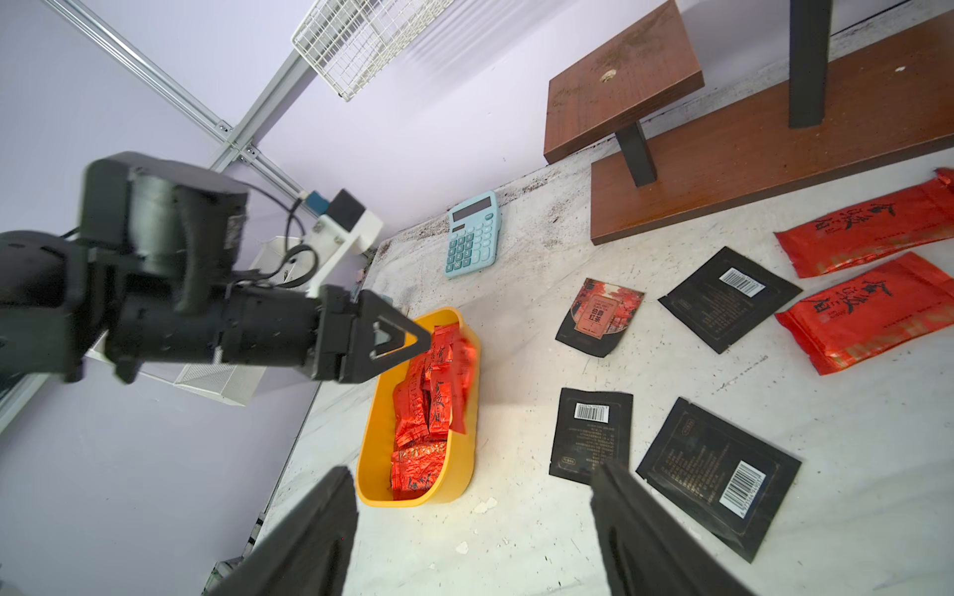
Q1. If an object at the centre and the red sachet at <862, 305> were listed from right to left, would the red sachet at <862, 305> be listed after or before the centre object?
A1. before

Q2. If a hand at the photo's centre retreats from the red sachet at <862, 305>, does it go left or right?
A2. left

